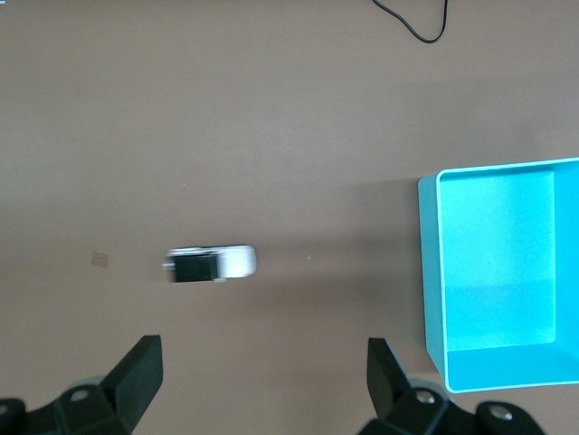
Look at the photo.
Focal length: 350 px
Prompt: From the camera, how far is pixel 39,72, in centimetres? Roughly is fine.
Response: 56 centimetres

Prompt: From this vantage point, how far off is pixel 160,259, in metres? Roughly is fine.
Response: 0.58 metres

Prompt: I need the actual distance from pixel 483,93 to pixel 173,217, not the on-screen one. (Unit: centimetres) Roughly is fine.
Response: 54 centimetres

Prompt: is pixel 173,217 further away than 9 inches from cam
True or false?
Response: true

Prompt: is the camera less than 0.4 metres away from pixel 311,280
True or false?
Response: false

